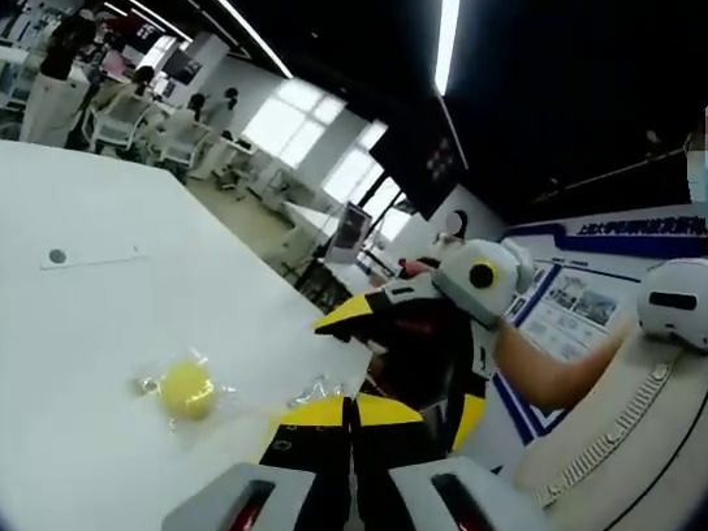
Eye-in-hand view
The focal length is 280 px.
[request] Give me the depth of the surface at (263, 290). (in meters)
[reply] 0.767 m
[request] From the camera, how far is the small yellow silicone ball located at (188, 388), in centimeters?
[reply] 29.6 cm
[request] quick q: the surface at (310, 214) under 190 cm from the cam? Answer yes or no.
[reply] no
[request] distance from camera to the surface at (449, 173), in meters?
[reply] 1.147 m
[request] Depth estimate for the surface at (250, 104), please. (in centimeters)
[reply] 494.1 cm
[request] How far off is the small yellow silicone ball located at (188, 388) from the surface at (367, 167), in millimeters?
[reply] 5069 mm
